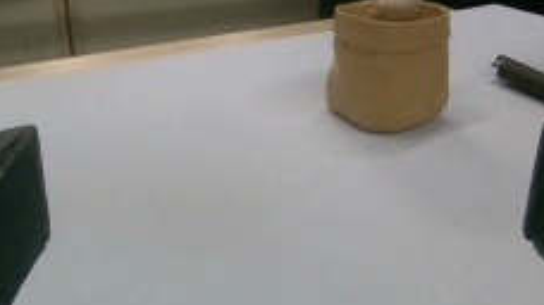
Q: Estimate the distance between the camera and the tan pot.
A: The camera is 332 mm from the tan pot.
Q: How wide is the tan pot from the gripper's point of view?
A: 76 mm wide.
